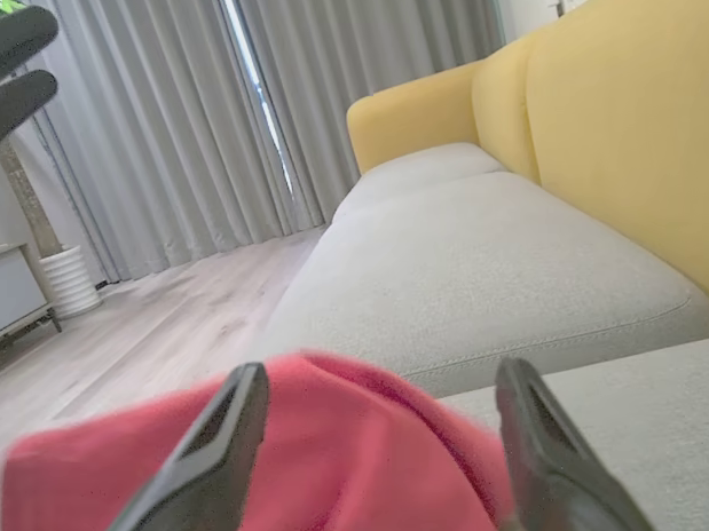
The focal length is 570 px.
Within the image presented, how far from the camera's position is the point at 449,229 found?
3.216 ft

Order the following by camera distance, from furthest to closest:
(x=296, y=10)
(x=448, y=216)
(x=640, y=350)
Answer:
(x=296, y=10) > (x=448, y=216) > (x=640, y=350)

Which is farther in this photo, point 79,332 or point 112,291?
point 112,291

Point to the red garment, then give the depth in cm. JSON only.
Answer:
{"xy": [351, 516], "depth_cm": 19.3}

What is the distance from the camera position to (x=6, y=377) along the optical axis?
2.411 meters

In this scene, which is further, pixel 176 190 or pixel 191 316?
pixel 176 190

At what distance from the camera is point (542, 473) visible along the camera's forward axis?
7.8 centimetres

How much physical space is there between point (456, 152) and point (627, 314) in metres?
1.774

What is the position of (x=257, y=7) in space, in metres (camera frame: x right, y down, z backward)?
(-0.563, -1.494, -3.508)

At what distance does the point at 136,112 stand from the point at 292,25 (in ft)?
3.681

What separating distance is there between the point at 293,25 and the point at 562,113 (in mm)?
2712

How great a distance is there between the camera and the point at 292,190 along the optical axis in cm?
375.5

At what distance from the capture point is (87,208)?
389.7cm

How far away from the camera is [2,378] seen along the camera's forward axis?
242.2 centimetres

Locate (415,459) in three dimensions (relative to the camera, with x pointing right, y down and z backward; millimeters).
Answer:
(23, 74, -209)

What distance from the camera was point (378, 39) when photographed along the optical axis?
3.479 meters

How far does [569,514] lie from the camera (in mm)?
71

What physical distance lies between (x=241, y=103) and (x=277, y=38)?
0.439 m
